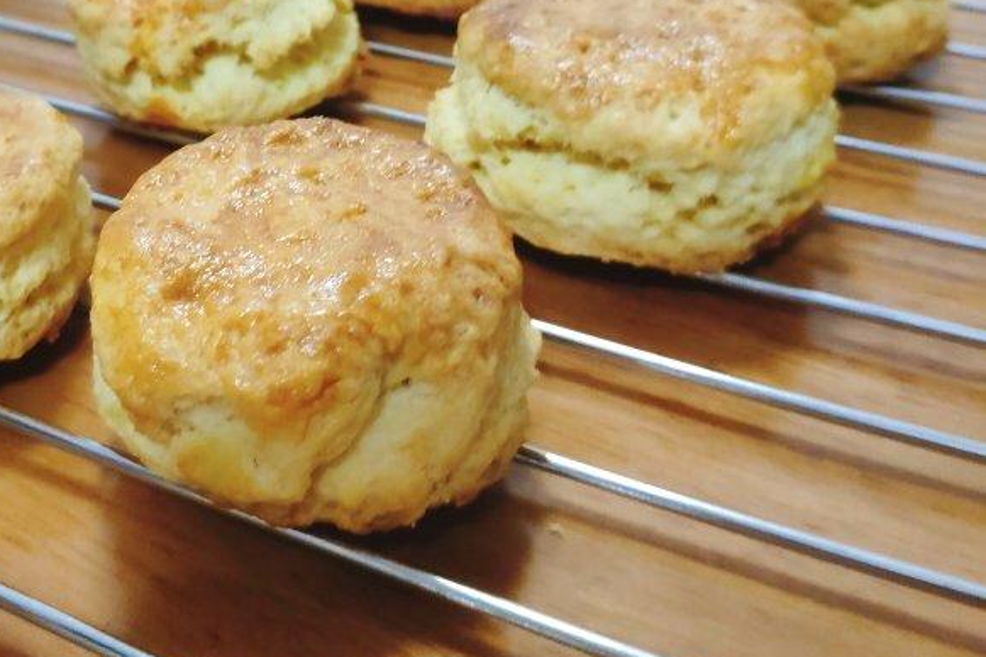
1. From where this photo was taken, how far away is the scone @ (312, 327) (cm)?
About 25.5 centimeters
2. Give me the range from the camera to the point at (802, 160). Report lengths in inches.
About 12.2 inches
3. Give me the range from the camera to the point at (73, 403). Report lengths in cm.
About 28.9 centimeters
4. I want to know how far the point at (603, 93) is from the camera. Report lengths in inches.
About 12.1 inches
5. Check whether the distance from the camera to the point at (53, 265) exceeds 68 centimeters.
No
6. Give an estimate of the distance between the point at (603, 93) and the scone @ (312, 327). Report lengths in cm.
About 7.6 centimeters
